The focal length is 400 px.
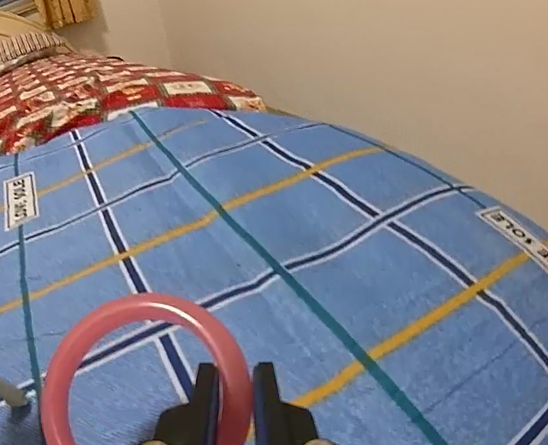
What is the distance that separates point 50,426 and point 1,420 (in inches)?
3.49

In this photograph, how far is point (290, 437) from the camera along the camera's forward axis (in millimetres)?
77

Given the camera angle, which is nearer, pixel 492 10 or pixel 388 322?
pixel 388 322

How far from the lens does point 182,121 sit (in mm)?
415

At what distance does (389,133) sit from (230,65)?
990mm

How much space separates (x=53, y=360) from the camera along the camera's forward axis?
0.403 feet

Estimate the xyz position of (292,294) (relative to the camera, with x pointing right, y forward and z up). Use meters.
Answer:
(0.010, 0.212, -0.039)

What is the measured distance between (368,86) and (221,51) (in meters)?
0.94

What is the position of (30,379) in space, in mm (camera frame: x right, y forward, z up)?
(-136, 178, -85)

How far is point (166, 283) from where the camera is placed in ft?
0.76

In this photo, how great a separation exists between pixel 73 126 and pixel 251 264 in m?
0.42

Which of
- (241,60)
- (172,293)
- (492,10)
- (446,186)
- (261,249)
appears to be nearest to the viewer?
(172,293)

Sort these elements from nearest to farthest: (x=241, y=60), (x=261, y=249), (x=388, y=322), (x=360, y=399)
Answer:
(x=360, y=399) → (x=388, y=322) → (x=261, y=249) → (x=241, y=60)

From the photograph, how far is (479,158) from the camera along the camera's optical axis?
1111 millimetres

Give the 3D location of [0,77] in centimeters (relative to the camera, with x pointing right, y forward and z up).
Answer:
(-122.2, 142.0, 72.8)

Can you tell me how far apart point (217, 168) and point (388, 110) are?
115.0 centimetres

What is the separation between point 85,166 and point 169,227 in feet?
0.55

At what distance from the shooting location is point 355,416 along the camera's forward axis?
0.15 metres

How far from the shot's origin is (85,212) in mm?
311

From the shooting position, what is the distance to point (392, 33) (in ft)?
3.77

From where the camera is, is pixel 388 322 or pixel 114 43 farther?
pixel 114 43

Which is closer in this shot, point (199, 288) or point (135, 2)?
point (199, 288)

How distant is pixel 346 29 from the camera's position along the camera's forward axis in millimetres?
1287
